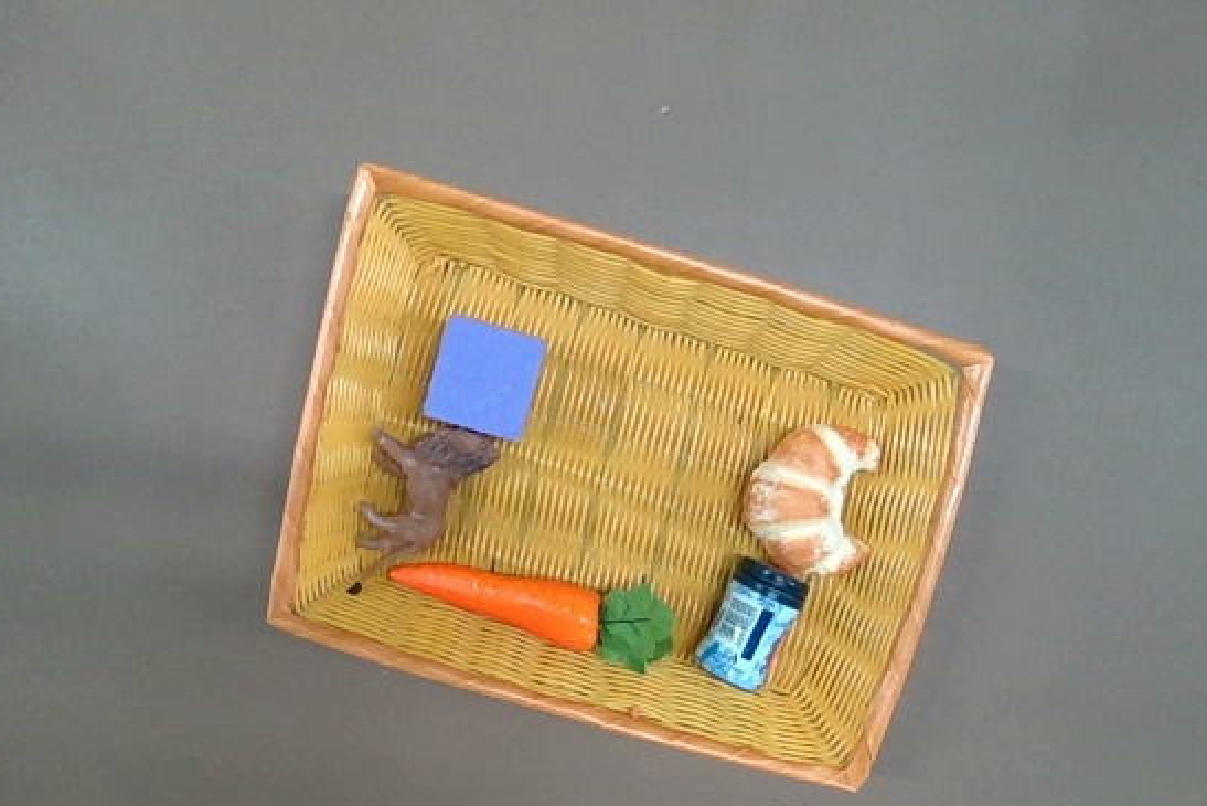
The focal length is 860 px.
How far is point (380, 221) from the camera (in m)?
0.502
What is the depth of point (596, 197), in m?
0.551
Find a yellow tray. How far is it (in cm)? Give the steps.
Location: (896, 645)
Edge pixels: (306, 393), (938, 578)
Size in pixels = sqrt((938 - 306)^2 + (578 - 393)^2) = 659 px
Physical size: about 39.5 cm
Depth = focal length * physical size / size in pixels = 860 * 39.5 / 659 = 51.5 cm
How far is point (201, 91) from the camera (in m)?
0.543
